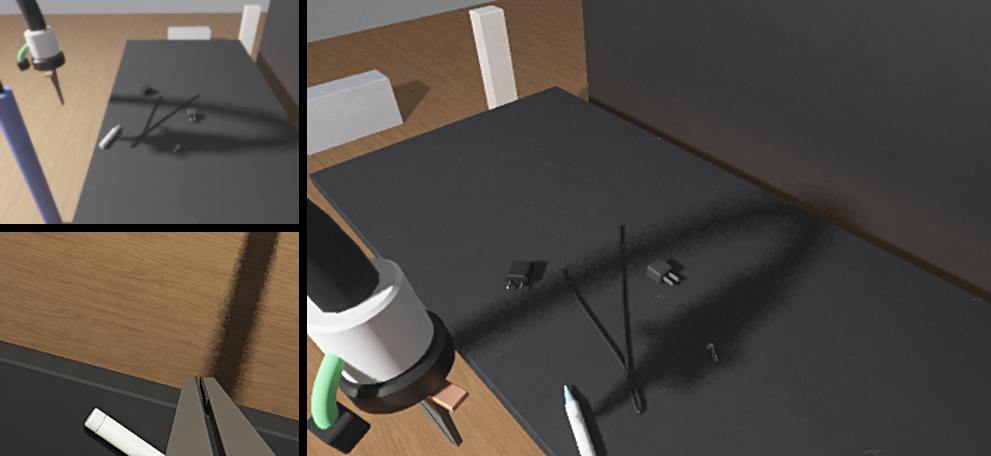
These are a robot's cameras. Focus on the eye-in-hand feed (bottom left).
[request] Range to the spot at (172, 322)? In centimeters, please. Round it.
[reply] 122 cm
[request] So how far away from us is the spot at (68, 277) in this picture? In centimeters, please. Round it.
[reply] 121 cm
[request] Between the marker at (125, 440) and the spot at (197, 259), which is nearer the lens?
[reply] The marker at (125, 440)
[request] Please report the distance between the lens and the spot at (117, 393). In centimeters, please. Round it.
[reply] 27 cm
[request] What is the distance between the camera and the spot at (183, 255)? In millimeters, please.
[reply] 1123 mm
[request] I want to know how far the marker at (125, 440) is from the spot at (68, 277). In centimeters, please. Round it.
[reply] 103 cm
